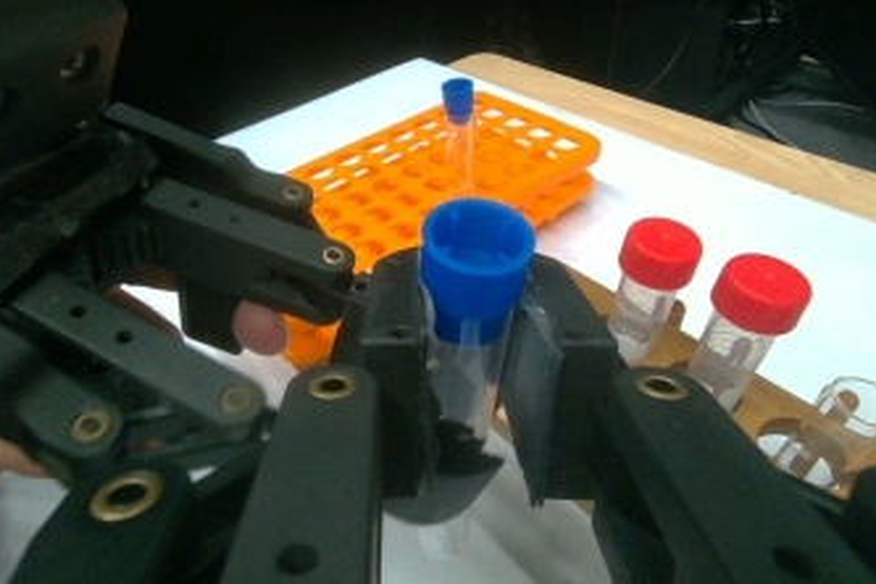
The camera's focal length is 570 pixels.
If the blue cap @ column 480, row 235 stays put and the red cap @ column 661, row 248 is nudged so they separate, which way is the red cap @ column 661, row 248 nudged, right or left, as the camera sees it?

right

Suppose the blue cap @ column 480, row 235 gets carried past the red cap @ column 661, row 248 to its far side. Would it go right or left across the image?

right

